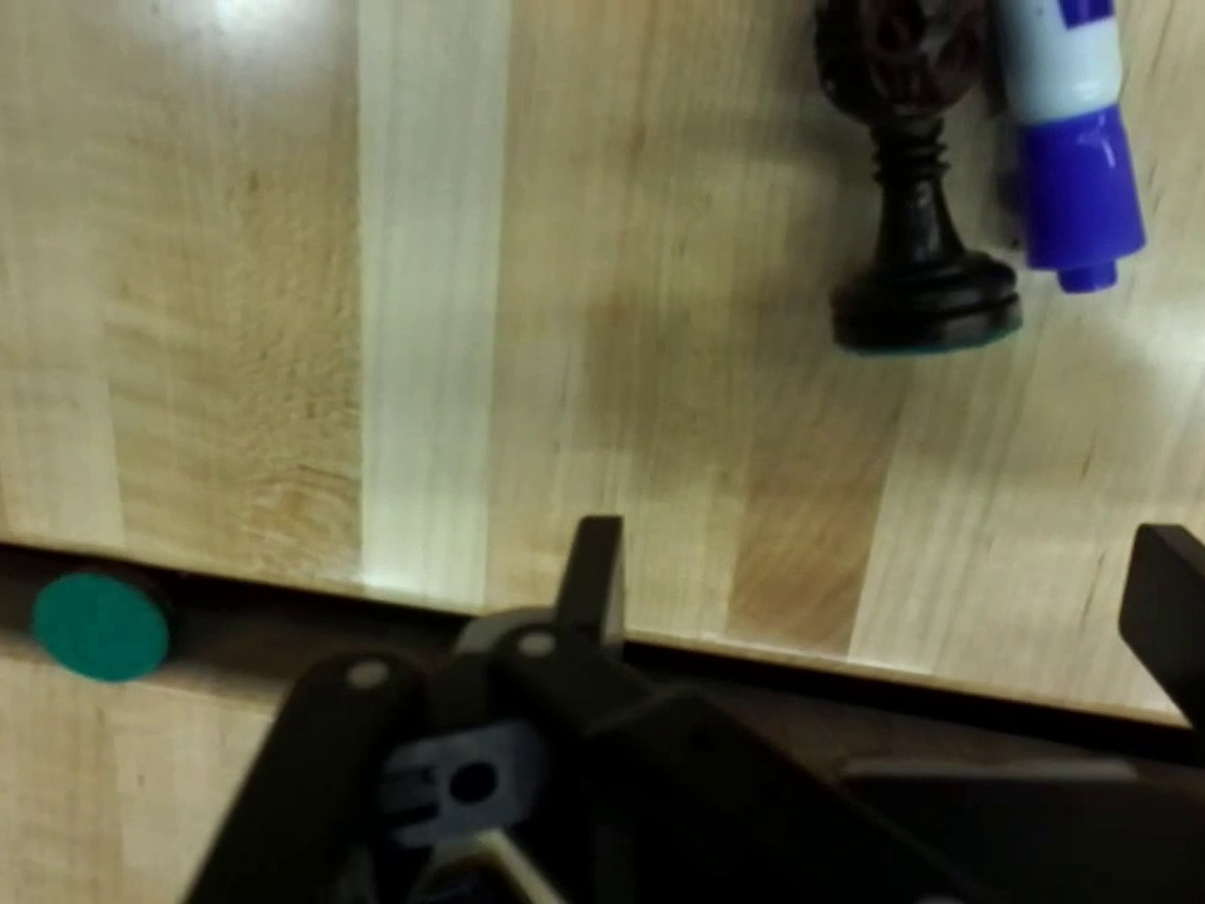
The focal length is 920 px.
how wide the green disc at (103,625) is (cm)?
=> 3.0
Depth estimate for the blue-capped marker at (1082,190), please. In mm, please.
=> 143
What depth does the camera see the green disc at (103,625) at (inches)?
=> 7.8
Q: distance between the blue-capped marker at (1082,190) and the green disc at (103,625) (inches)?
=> 8.3
